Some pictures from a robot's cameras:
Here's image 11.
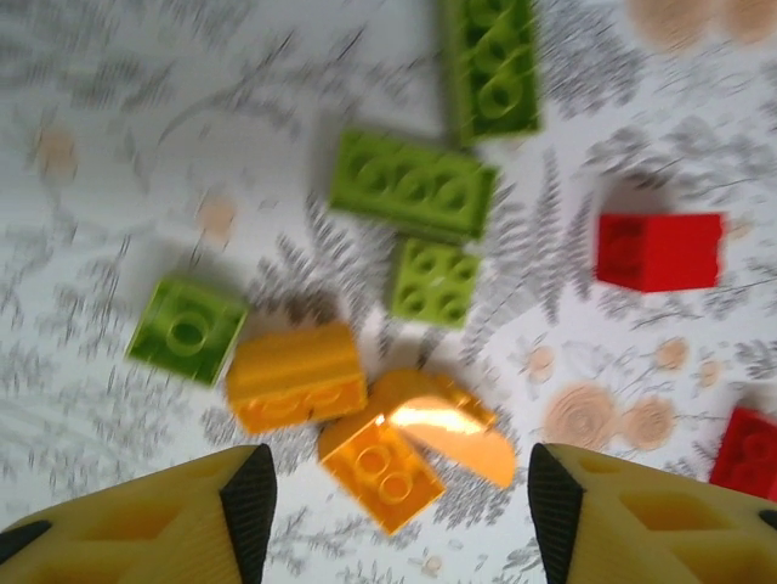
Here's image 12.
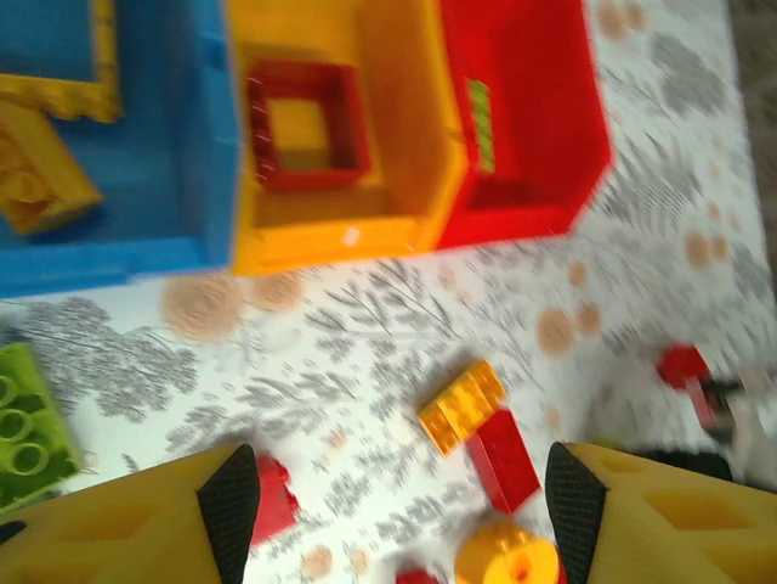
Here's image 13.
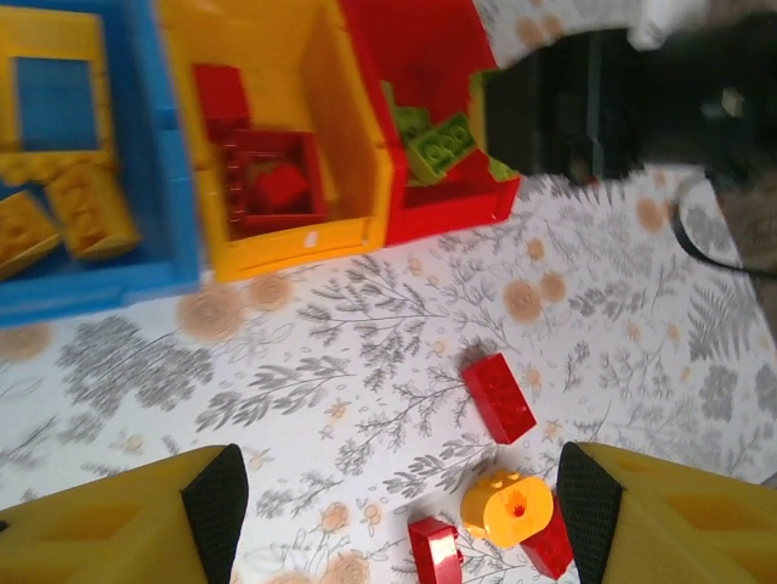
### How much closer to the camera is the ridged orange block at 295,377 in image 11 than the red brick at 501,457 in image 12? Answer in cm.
14.9

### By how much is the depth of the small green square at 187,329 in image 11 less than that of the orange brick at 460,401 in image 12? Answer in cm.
13.8

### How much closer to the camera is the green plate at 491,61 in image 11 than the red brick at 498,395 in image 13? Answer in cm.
19.3

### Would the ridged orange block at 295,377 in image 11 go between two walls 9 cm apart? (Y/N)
Y.

